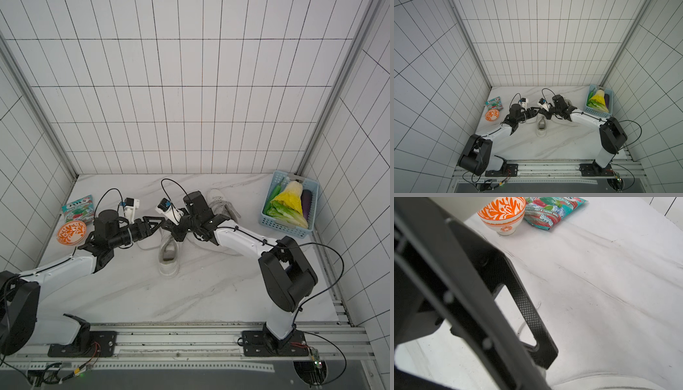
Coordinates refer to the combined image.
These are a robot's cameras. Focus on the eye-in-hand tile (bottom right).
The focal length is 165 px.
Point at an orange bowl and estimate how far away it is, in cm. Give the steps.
Location: (500, 209)
Edge pixels: (488, 227), (525, 200)
Size in the image = sqrt((525 - 488)^2 + (227 - 200)^2) = 46 px
Real size ≈ 10.9 cm
Depth = focal length * real size / size in the image = 165 * 10.9 / 46 = 39.1 cm
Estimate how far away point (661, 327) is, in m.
0.272
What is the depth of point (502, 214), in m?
0.420
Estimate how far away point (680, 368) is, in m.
0.239
